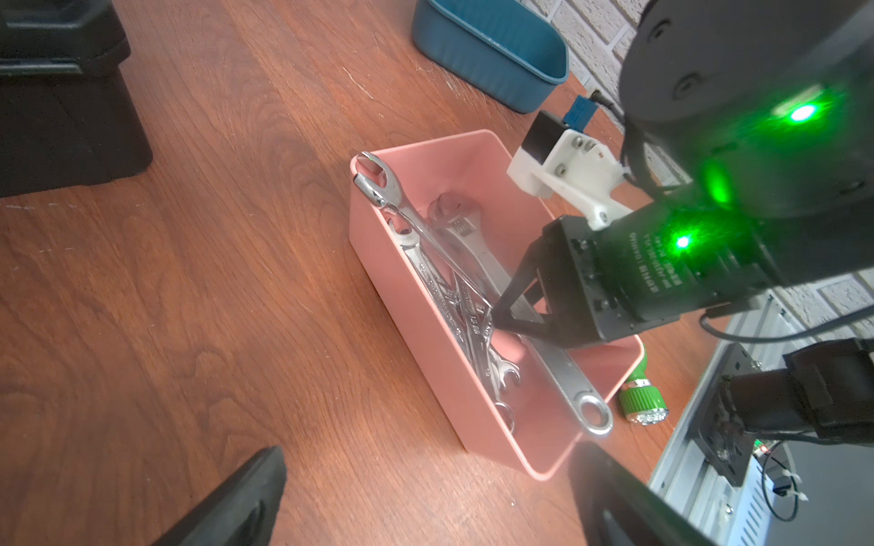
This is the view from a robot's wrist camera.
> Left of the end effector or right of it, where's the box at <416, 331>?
Left
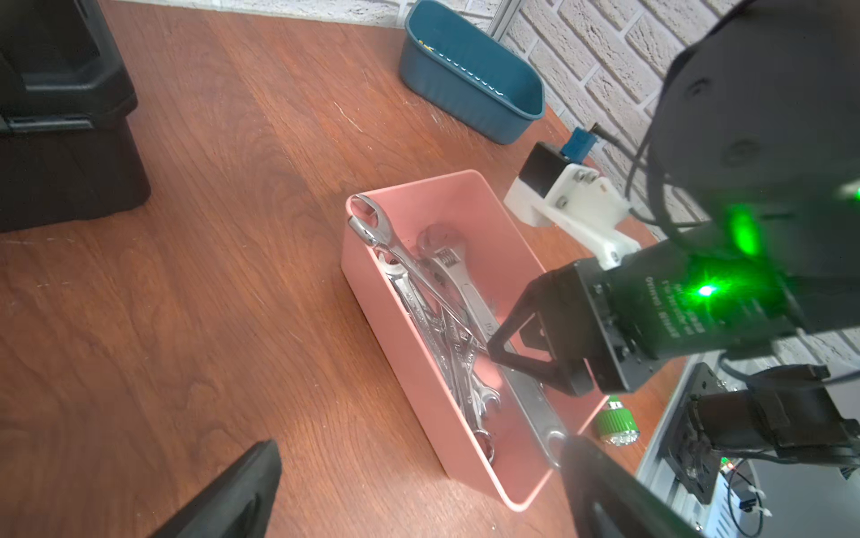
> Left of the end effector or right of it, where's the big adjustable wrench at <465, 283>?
Right
